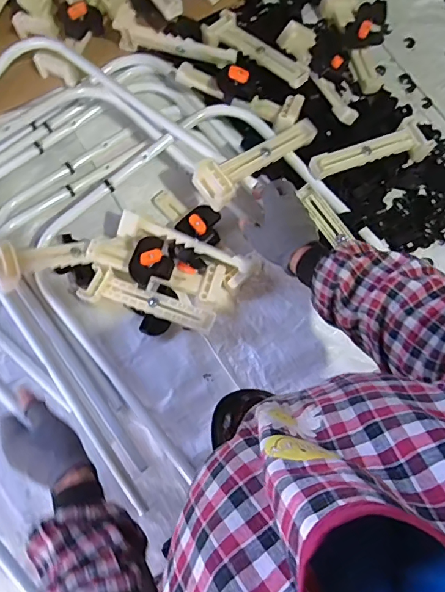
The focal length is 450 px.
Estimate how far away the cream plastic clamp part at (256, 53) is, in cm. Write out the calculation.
Edges: (202, 25), (307, 79)
True span ≈ 18.9 cm
Span in pixels = √((307 - 202)² + (79 - 25)²) = 118 px
Depth = focal length × true span / span in pixels = 450 × 18.9 / 118 = 72.1 cm
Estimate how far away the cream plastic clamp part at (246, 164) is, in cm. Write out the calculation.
Edges: (203, 199), (309, 120)
True span ≈ 19.0 cm
Span in pixels = √((309 - 203)² + (199 - 120)²) = 132 px
Depth = focal length × true span / span in pixels = 450 × 19.0 / 132 = 64.8 cm
